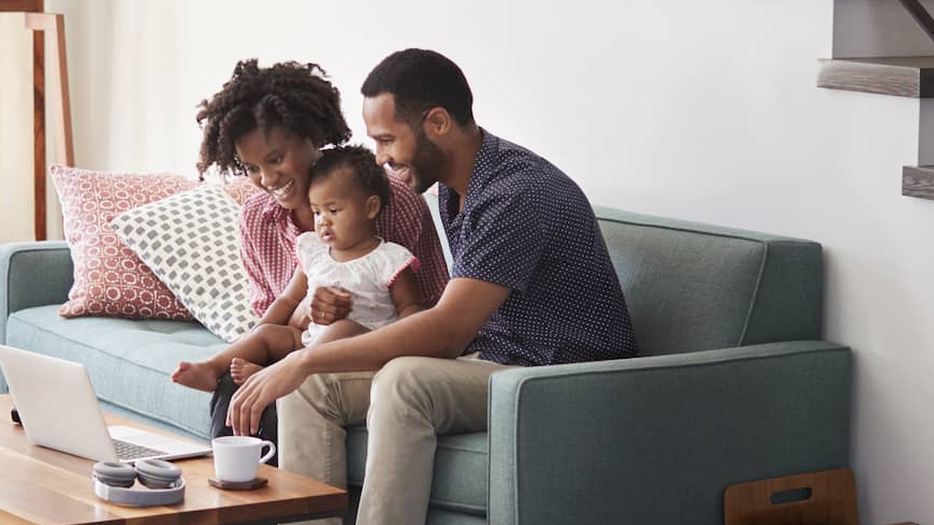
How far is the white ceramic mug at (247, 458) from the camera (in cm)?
338.3
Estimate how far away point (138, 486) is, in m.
3.29
